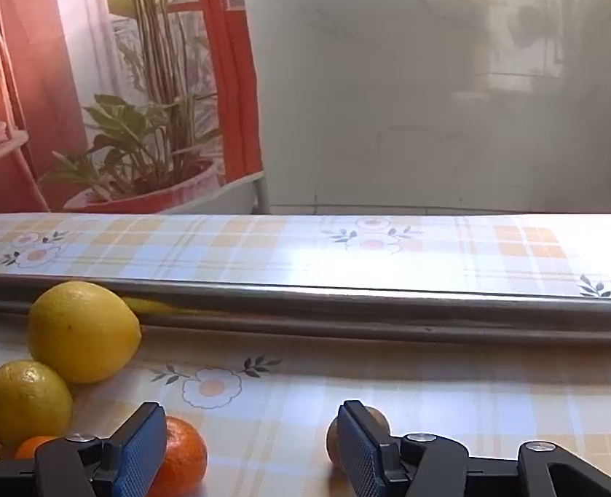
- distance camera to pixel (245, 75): 1.115 m
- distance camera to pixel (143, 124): 1.025 m
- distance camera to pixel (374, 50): 1.252 m
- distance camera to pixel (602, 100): 1.208 m
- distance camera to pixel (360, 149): 1.387 m
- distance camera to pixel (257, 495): 0.215 m
